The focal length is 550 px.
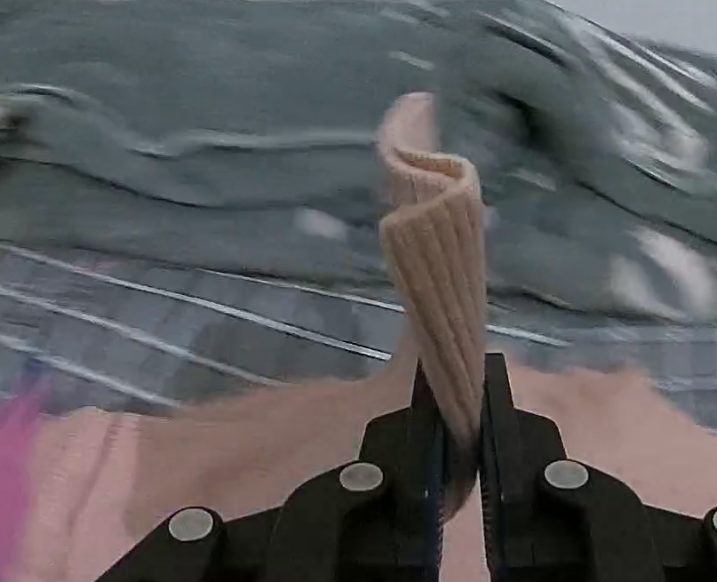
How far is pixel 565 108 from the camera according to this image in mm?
358

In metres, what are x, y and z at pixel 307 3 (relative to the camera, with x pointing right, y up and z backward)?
(-0.064, 0.301, -0.525)

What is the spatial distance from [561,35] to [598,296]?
0.223 meters

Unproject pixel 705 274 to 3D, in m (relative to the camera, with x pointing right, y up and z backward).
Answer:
(0.266, 0.008, -0.363)

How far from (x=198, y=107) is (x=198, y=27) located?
0.422 ft

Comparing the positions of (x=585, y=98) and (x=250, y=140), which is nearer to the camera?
(x=585, y=98)

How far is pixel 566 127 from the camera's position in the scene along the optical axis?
14.43 inches

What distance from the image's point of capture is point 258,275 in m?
0.399

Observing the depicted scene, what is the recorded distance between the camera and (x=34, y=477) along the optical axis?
0.271 m

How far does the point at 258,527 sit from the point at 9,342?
34.4 centimetres

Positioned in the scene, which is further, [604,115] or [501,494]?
[604,115]

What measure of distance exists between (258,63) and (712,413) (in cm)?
45.6

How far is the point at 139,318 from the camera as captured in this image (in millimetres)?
356

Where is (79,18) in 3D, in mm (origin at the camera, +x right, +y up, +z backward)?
(-315, 275, -481)

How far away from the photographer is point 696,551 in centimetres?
6.0

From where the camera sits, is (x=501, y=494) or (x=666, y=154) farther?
(x=666, y=154)

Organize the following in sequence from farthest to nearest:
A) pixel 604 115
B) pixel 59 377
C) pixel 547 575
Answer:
pixel 604 115
pixel 59 377
pixel 547 575

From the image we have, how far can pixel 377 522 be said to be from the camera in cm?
7.7

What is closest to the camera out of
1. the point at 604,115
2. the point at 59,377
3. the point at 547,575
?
the point at 547,575

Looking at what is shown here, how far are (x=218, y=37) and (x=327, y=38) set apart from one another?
109mm

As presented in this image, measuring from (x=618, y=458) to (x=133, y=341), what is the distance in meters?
0.317

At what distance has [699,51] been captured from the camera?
57.6 centimetres

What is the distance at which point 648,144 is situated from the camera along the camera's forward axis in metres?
0.398
